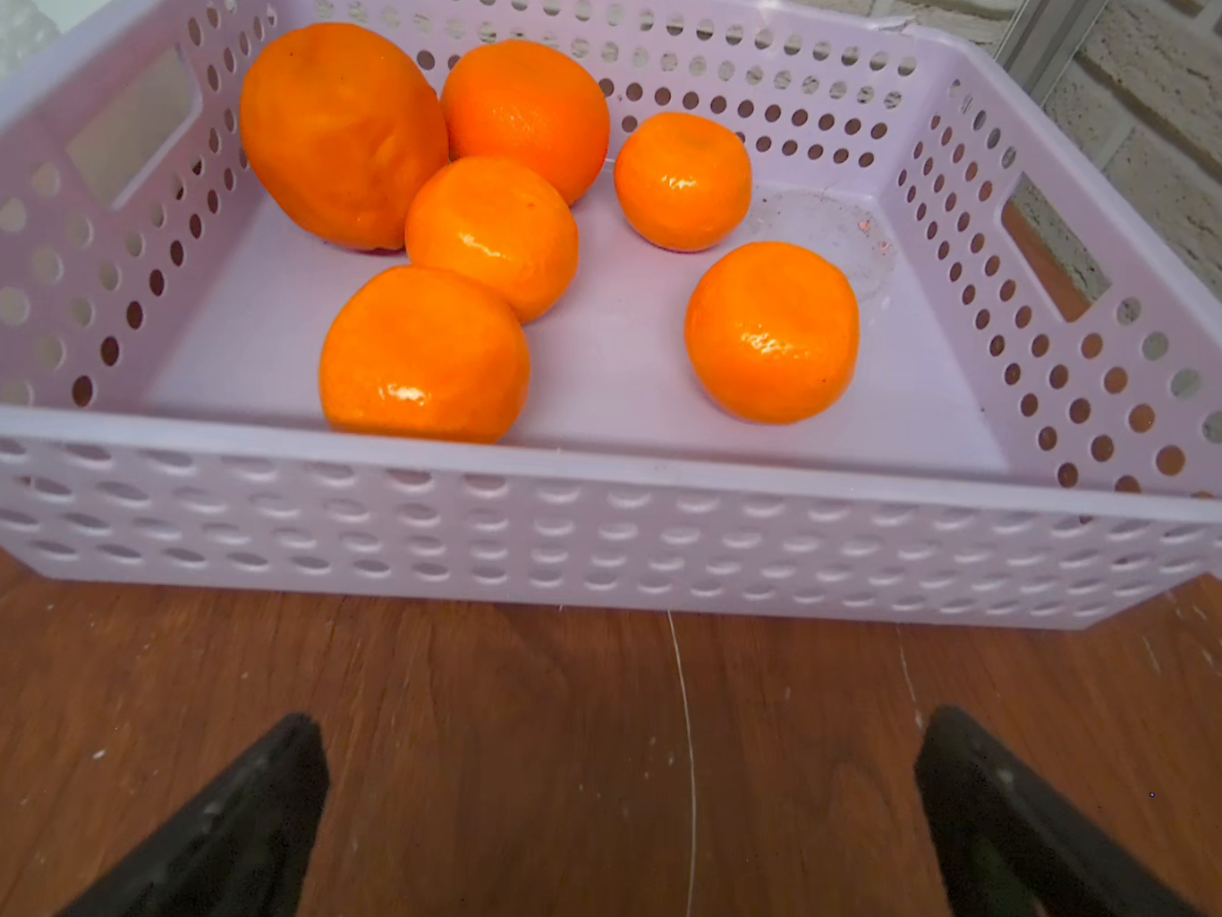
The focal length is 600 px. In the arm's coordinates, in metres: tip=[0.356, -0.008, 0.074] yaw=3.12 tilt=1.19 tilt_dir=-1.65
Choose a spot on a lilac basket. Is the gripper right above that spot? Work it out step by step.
Lilac basket: at (632, 525)
Where the gripper would land: (590, 821)
Offset right in the picture ≈ 0.000 m
Offset up in the picture ≈ 0.038 m
Picture right, in the arm's axes = (cos(yaw), sin(yaw)) = (cos(3.12), sin(3.12)) = (-1.000, 0.022)
Picture up, in the arm's axes = (-sin(yaw), cos(yaw)) = (-0.022, -1.000)
Move = offset right × picture right + offset up × picture up = 0.000 × (-1.000, 0.022) + 0.038 × (-0.022, -1.000) = (-0.001, -0.038) m
Goal = tip + move = (0.356, -0.008) + (-0.001, -0.038) = (0.355, -0.046) m
Length of the move = √((-0.001)² + (-0.038)²) = 0.038 m
Lined up (within 0.02 m)? 0.038 ≥ 0.02, so no
